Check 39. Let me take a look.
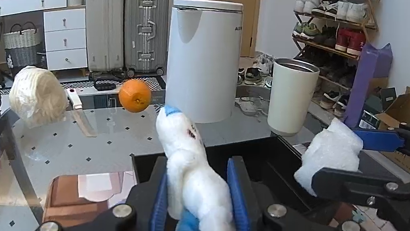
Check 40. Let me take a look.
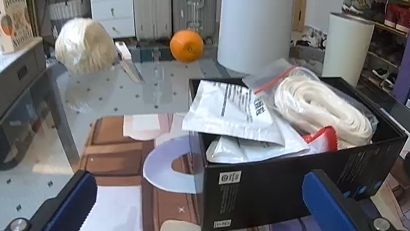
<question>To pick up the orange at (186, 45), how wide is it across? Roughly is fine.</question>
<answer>~7 centimetres</answer>
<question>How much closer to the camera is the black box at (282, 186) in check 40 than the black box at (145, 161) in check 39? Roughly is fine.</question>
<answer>8 centimetres</answer>
